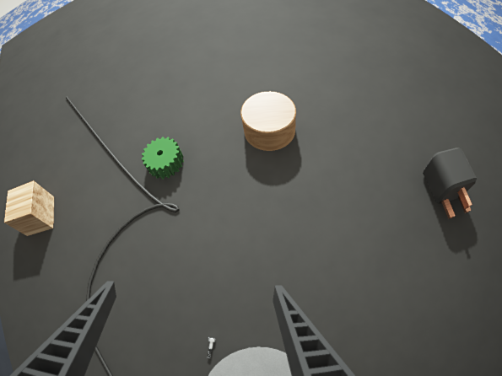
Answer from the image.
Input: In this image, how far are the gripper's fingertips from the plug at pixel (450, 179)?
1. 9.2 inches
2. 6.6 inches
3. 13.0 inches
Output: 1. 9.2 inches
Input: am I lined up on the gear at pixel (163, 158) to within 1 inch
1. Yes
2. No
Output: 2. No
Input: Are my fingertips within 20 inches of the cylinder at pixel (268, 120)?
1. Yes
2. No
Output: 1. Yes
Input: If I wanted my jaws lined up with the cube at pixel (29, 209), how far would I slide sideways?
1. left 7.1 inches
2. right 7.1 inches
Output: 1. left 7.1 inches
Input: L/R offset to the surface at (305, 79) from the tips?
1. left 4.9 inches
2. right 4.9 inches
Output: 2. right 4.9 inches
